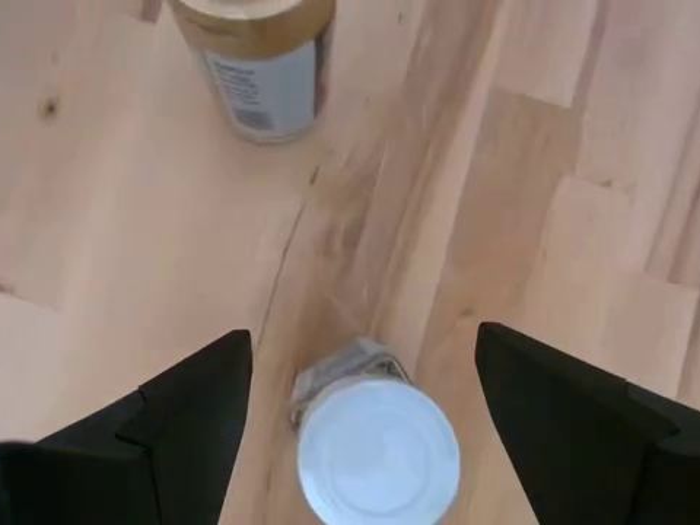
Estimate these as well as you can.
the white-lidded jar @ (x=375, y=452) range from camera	5.1 in
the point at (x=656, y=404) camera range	2.8 in
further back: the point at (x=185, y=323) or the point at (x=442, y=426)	the point at (x=185, y=323)
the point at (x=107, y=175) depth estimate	9.2 in
